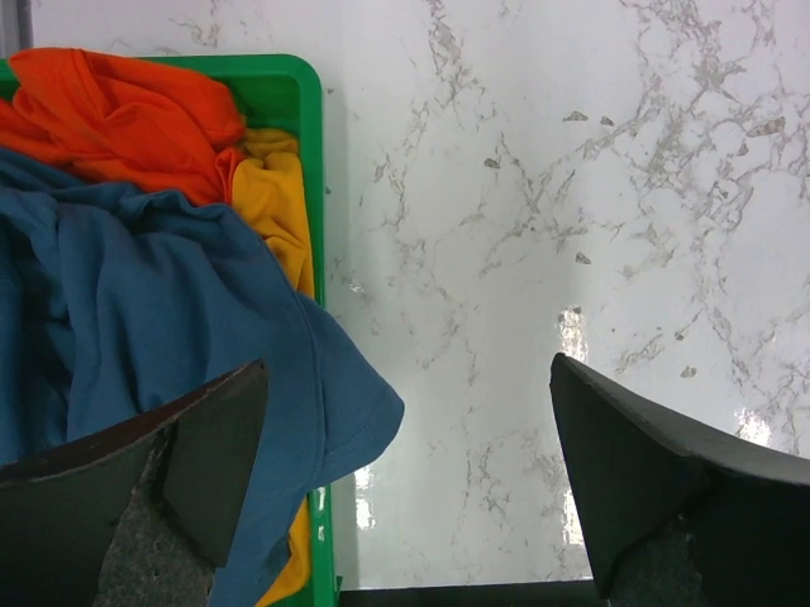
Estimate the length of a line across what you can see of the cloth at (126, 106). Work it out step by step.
Real size ≈ 6.0 cm
Edges: (110, 179), (137, 60)
Size in pixels = √((137 - 110)² + (179 - 60)²) = 122 px
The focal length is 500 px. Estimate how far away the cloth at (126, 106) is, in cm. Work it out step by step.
Distance = focal length × real size / size in pixels = 500 × 6.0 / 122 = 24.6 cm
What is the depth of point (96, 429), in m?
0.190
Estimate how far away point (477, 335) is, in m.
0.324
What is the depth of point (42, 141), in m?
0.250
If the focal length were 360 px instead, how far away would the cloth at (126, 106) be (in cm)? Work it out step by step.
Distance = focal length × real size / size in pixels = 360 × 6.0 / 122 = 17.7 cm
